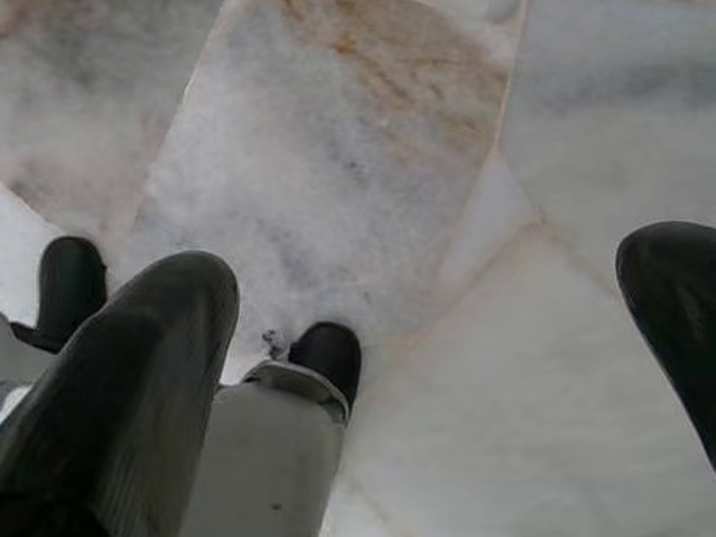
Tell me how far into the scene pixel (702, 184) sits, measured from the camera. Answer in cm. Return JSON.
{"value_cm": 61.1}
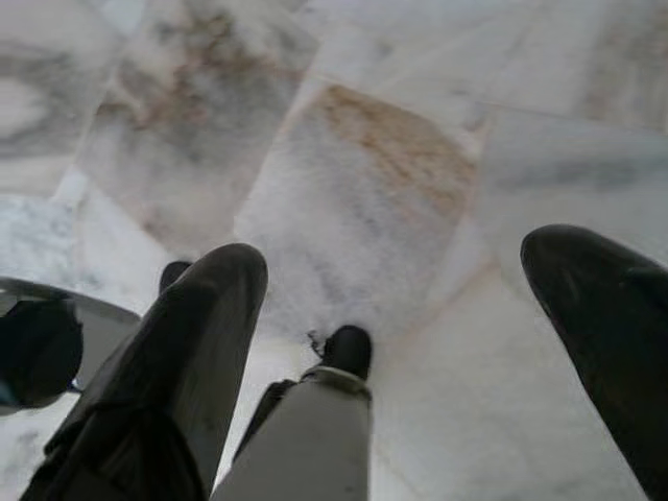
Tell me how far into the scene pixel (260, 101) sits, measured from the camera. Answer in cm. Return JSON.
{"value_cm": 66.8}
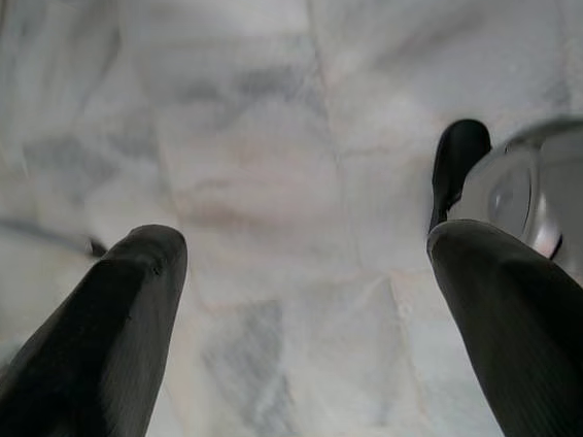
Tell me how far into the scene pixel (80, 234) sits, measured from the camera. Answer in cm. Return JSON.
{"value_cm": 72.8}
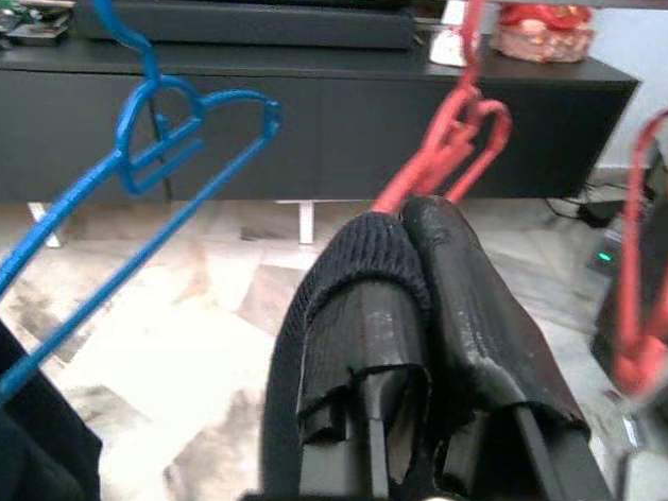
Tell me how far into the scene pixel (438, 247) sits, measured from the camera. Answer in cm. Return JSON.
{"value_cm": 7.2}
